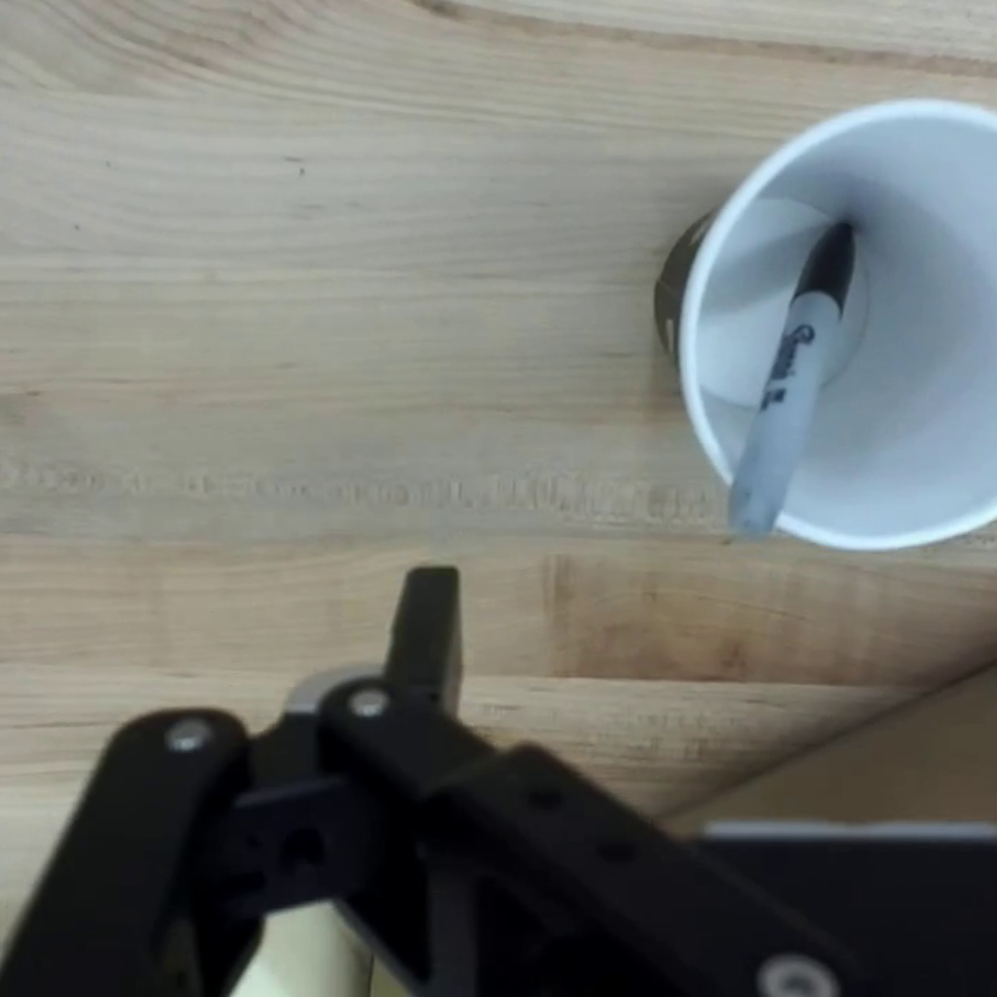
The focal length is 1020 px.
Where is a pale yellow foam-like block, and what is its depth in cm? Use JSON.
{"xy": [334, 960], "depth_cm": 32.4}
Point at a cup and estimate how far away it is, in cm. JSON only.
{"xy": [961, 396], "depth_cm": 24.2}
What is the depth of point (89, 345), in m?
0.29
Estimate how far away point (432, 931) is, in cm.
9.8
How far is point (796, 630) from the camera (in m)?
0.33
